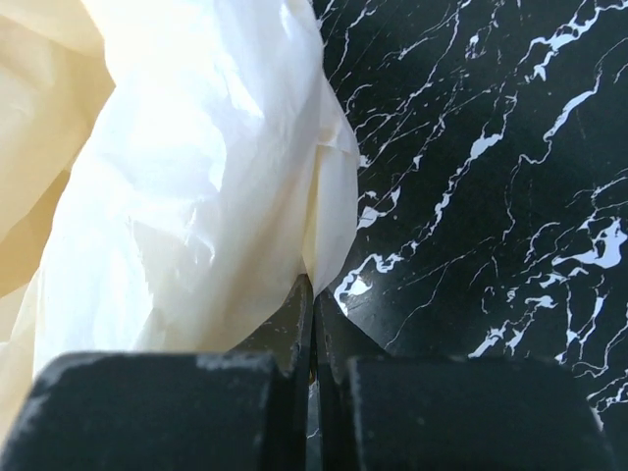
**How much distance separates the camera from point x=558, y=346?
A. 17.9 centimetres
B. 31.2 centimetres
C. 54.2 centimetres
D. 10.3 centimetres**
B. 31.2 centimetres

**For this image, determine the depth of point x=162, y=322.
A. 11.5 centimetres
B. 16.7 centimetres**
A. 11.5 centimetres

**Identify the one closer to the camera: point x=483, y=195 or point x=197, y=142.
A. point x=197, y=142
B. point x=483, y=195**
A. point x=197, y=142

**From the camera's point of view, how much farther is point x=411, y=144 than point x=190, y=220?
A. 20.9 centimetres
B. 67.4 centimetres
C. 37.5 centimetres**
A. 20.9 centimetres

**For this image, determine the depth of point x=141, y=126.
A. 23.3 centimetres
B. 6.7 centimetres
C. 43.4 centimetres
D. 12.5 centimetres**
D. 12.5 centimetres

